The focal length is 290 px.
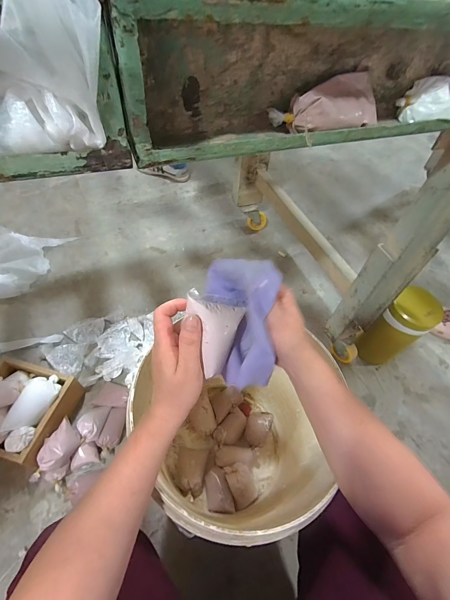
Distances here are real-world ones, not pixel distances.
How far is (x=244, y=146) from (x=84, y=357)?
0.719m

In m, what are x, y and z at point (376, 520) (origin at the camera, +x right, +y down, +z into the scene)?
(0.152, 0.222, 0.288)

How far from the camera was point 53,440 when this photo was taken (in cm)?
58.6

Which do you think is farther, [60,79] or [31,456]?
[31,456]

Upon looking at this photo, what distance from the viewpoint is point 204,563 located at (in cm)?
55.0

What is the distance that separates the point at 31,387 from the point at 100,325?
0.251 metres

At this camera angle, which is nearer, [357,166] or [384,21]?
[384,21]

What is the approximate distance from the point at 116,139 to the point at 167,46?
0.256 ft

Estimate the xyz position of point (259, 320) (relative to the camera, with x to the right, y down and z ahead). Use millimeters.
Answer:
(35, 21, 284)

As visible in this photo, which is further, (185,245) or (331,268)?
(185,245)

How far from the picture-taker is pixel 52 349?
74.8cm

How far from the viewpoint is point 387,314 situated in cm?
70.6

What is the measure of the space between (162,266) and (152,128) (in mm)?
778

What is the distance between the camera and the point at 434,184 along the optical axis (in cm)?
42.4

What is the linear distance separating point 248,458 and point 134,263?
0.706 meters

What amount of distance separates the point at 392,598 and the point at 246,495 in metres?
0.306

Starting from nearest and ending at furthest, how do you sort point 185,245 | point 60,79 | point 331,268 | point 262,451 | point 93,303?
point 60,79 → point 262,451 → point 331,268 → point 93,303 → point 185,245

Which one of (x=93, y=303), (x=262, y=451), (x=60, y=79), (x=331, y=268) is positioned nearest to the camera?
(x=60, y=79)

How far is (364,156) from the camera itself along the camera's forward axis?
154.4cm

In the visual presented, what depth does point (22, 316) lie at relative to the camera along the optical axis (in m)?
0.831

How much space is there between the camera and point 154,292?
932mm

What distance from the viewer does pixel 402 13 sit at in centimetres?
19.4

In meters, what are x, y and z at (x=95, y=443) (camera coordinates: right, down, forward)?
(-0.292, 0.323, 0.645)
